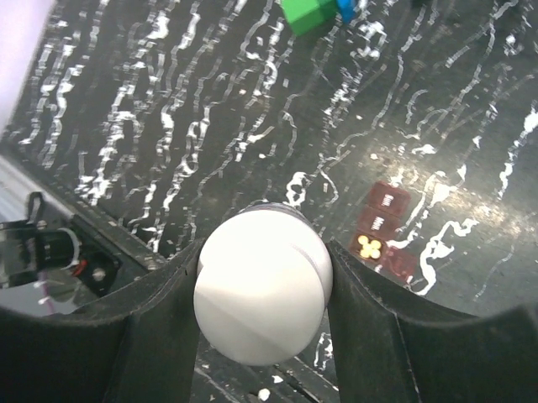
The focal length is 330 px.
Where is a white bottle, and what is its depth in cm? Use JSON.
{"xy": [264, 283], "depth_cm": 10.0}
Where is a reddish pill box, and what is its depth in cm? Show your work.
Location: (389, 199)
Endpoints: (370, 191), (407, 206)
Apparent size = √((407 - 370)² + (206 - 191)²) = 40 px
Physical size ≈ 4.0 cm
Depth = focal length · physical size / apparent size = 330 · 4.0 / 40 = 33.0 cm
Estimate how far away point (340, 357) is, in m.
0.114
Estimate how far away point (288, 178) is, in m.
0.409
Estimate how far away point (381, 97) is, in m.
0.372
